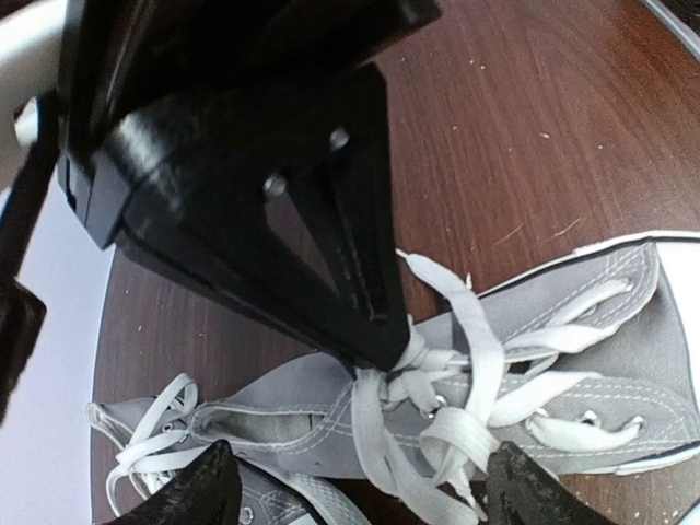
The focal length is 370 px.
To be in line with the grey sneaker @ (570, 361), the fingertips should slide 2.6 inches to the right.
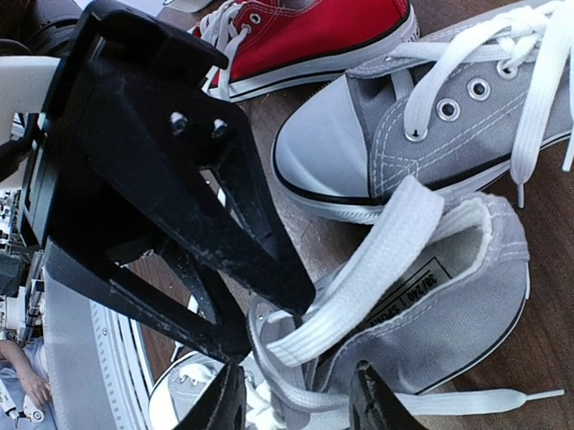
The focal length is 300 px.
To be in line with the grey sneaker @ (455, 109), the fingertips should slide 2.4 inches to the right.
